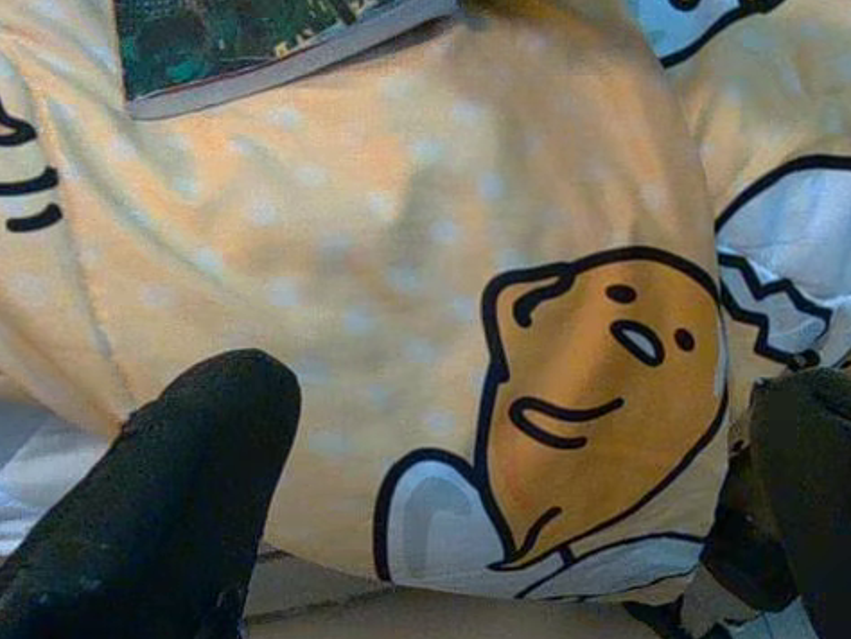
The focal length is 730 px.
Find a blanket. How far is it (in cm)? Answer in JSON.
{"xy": [690, 167], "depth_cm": 30.3}
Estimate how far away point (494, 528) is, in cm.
32.7
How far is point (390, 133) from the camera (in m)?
0.282
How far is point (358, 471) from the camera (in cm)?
29.3
